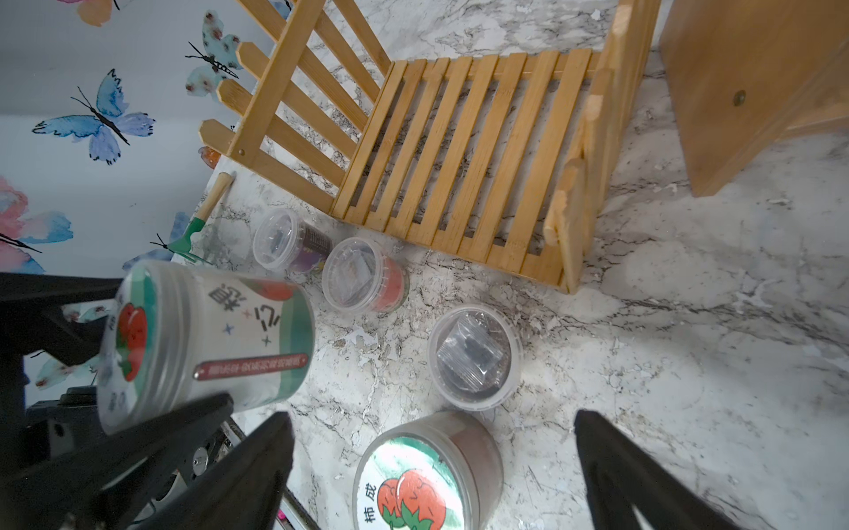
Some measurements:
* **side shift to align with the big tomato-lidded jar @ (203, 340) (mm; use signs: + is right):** -108
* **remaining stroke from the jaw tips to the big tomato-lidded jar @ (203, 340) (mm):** 48
